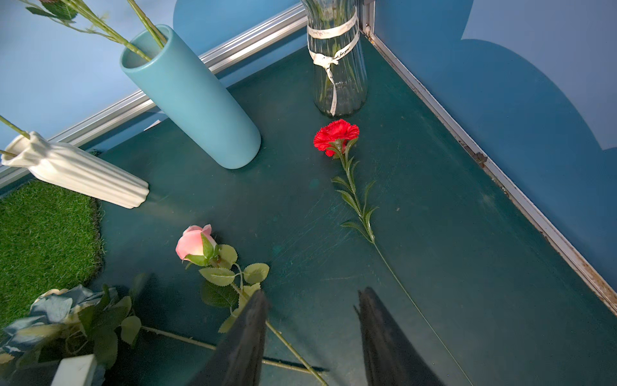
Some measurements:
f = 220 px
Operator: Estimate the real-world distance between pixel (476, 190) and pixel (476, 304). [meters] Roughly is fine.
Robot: Estimated: 0.14 m.
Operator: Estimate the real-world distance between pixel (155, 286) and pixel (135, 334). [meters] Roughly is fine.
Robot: Estimated: 0.06 m.
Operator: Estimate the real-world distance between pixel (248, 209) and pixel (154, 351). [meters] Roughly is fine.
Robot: Estimated: 0.24 m.
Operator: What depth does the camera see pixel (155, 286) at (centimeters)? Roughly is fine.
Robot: I'd estimate 37 cm.
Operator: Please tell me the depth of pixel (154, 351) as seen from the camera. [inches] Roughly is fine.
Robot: That's 13 in.
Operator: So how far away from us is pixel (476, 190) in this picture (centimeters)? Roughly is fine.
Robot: Around 32 cm.
